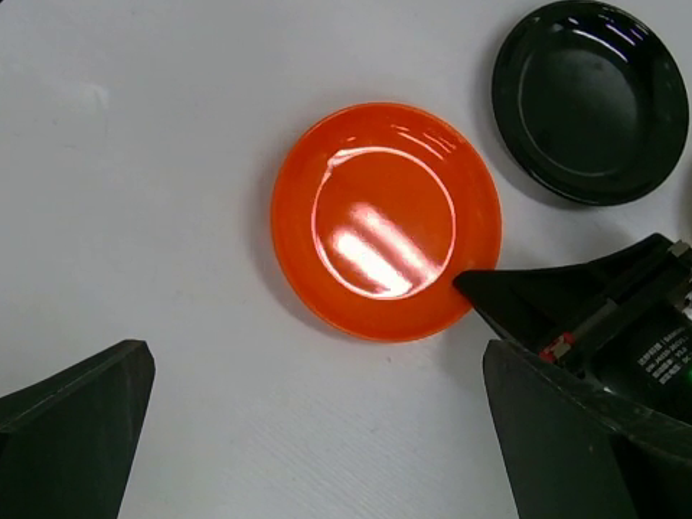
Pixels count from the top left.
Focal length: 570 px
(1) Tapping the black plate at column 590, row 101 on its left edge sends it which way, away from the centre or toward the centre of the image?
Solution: away from the centre
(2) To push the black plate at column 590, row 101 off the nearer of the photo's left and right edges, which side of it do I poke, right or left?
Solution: left
